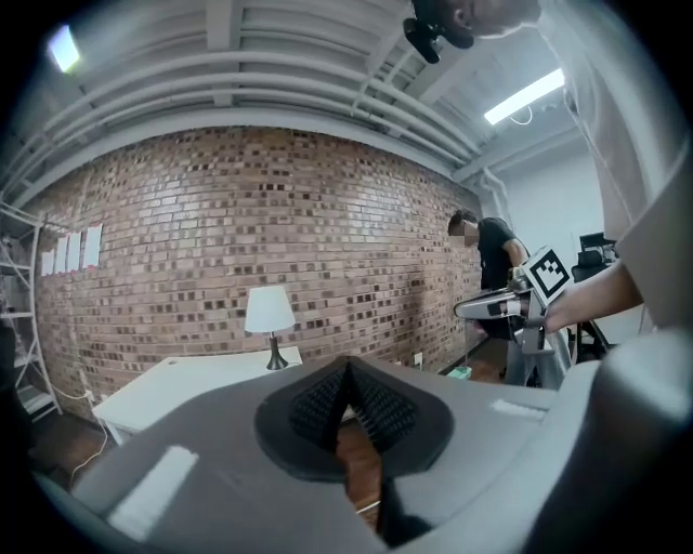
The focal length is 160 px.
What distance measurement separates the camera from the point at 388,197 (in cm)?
132.0

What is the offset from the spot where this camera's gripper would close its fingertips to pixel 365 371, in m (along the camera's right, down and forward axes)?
(0.003, 0.001, -0.024)

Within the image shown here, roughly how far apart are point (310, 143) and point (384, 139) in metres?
0.869

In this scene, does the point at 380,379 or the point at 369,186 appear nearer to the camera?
the point at 380,379

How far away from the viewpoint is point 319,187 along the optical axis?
107.4cm

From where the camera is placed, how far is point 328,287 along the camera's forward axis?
3.412 ft

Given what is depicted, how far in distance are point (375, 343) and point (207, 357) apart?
108.3 cm

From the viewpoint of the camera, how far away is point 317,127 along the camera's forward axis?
3.628ft

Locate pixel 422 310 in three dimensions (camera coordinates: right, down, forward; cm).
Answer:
(68.5, 29.7, 136.6)

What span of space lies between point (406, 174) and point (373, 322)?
4.872 ft

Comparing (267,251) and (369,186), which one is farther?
(369,186)

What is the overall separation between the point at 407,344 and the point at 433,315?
40.7cm

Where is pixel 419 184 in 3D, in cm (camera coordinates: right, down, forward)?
(78.7, -99.3, 153.1)

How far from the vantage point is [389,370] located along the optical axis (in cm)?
9.0

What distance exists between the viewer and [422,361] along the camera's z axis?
133.1 centimetres

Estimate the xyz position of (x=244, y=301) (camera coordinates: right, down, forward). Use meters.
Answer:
(-0.576, 0.139, 0.833)

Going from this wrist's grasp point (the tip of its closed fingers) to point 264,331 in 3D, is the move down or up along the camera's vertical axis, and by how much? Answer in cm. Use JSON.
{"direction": "down", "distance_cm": 15.3}

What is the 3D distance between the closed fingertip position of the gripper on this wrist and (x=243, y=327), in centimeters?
95.1

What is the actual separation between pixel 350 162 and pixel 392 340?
1.487 meters

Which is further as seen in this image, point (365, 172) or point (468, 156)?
point (468, 156)

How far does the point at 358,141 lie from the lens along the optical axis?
126.2cm

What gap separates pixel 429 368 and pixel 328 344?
3.548 feet

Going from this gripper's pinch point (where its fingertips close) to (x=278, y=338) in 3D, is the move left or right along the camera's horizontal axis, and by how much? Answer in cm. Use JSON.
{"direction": "left", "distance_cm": 40.4}

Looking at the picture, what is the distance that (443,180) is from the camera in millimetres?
1769

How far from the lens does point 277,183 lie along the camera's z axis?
3.139ft

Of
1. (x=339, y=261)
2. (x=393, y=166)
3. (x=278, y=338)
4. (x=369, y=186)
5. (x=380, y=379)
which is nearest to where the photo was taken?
(x=380, y=379)

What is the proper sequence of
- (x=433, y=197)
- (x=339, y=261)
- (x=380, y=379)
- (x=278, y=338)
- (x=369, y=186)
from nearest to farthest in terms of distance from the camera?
(x=380, y=379), (x=278, y=338), (x=339, y=261), (x=369, y=186), (x=433, y=197)
